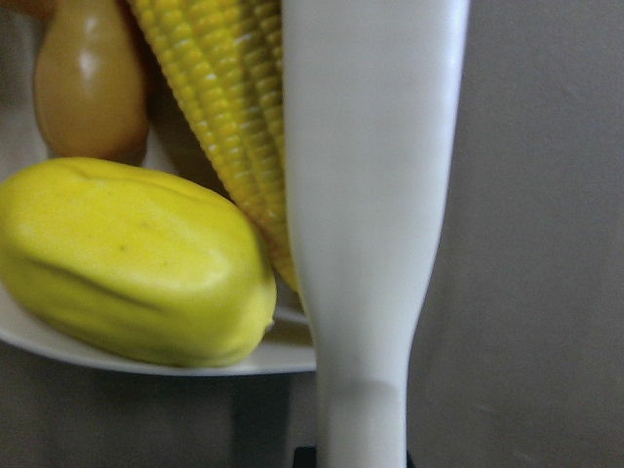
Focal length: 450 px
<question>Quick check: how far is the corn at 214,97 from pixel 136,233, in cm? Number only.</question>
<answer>4.5</answer>
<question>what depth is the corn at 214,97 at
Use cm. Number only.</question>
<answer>13.1</answer>
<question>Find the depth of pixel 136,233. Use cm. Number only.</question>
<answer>12.7</answer>
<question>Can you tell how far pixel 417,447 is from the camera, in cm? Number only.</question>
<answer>21.6</answer>
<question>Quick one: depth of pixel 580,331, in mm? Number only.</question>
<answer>203</answer>
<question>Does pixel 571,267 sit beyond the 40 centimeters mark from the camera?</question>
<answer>no</answer>
